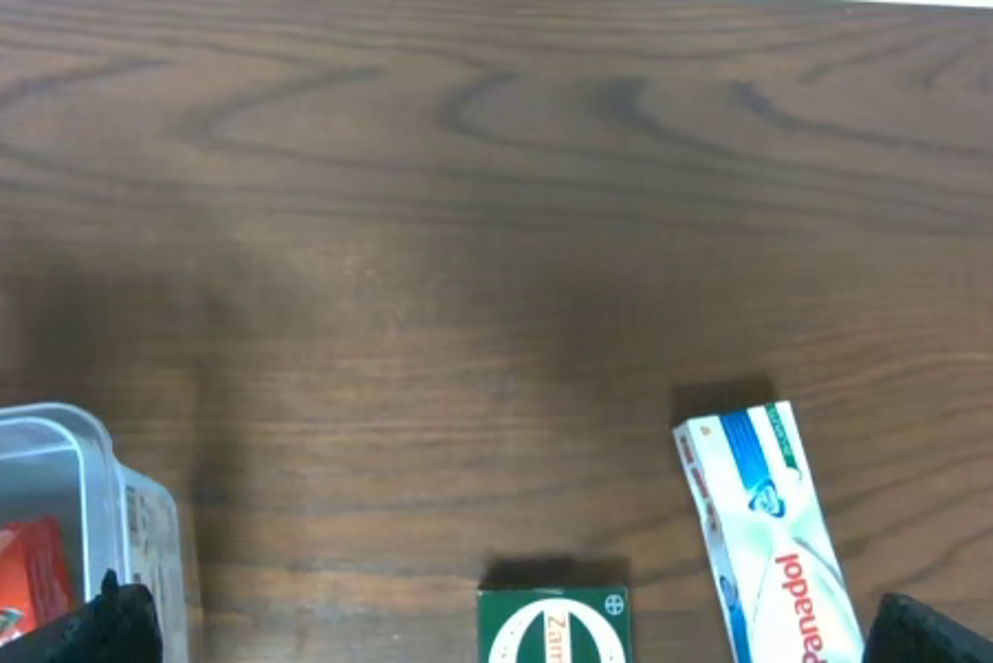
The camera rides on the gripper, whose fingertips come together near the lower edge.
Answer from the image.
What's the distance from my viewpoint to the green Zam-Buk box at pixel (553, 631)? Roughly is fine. 29 centimetres
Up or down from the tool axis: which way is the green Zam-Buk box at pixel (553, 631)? down
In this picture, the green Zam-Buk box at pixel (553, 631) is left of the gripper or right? right
